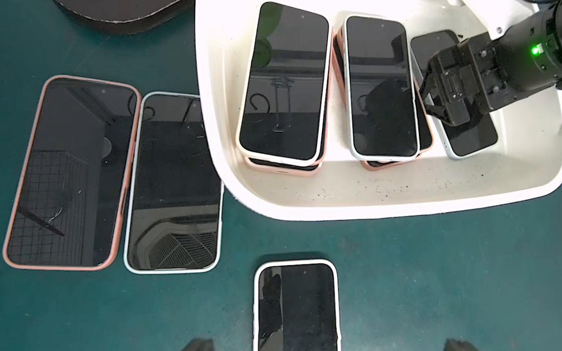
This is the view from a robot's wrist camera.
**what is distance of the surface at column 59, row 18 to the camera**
33.2 centimetres

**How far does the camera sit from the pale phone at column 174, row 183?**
30.7 centimetres

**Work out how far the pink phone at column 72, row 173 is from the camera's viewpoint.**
30.1 centimetres

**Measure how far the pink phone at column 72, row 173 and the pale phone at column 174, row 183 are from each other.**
7.9 centimetres

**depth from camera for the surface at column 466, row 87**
26.8 centimetres

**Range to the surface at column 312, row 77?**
30.9 centimetres

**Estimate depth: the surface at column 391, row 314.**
30.8 centimetres

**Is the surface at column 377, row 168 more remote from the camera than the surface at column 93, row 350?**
yep

